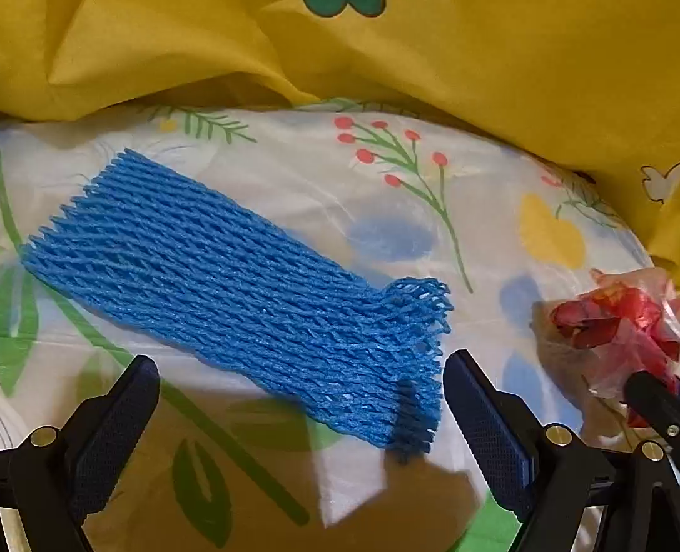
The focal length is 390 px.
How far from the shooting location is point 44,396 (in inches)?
3.79

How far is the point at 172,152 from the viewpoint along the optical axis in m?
0.17

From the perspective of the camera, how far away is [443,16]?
194mm

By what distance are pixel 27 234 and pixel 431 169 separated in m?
0.22

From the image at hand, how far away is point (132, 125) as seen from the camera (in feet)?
0.56

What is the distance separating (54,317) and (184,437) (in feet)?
0.22

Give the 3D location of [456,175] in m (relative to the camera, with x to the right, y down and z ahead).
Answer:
(0.074, -0.062, 0.227)

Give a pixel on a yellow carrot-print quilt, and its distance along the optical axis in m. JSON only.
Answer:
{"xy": [431, 15], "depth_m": 0.195}

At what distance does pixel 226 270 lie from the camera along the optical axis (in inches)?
5.55

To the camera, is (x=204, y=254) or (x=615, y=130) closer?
(x=204, y=254)

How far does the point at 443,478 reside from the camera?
0.13 m

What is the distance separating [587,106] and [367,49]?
16.1 centimetres

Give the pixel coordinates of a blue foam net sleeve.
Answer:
[238,291]

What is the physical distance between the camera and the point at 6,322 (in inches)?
4.01

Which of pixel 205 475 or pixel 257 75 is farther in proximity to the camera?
pixel 257 75

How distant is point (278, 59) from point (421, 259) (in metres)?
0.16

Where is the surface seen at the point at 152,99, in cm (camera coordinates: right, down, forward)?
(-10.5, -10.0, 18.0)

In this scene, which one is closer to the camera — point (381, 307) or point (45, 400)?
point (45, 400)

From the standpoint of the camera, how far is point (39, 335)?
0.348 ft
